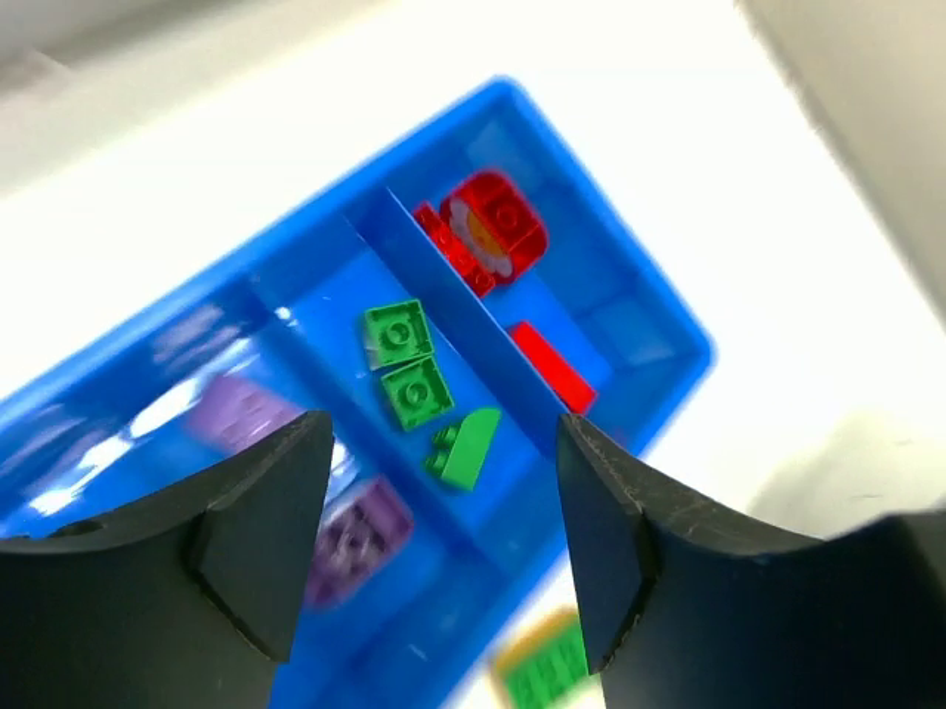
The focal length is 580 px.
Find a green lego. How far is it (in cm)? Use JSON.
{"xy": [461, 443], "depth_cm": 30.9}
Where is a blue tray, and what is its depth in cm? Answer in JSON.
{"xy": [93, 436], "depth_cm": 25.8}
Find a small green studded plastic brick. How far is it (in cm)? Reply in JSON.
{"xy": [395, 328], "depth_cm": 32.3}
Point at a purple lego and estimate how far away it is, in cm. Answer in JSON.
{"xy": [234, 414], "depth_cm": 27.7}
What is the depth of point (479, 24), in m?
0.411
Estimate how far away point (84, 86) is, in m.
0.301
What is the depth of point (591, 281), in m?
0.354
